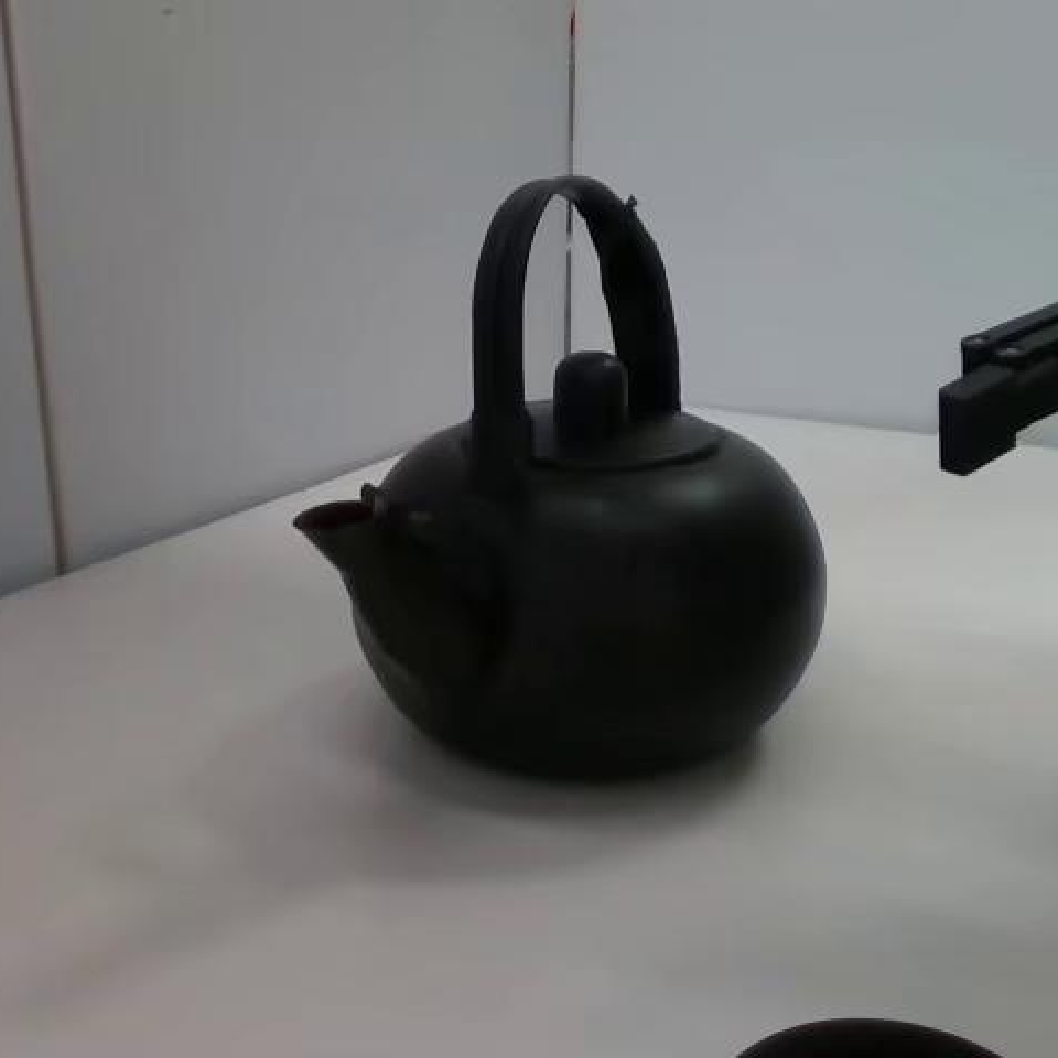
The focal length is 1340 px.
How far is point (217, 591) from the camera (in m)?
0.507
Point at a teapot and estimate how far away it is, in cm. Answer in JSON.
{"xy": [585, 607], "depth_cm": 32.8}
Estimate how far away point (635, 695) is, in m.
0.333
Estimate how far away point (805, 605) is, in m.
0.365
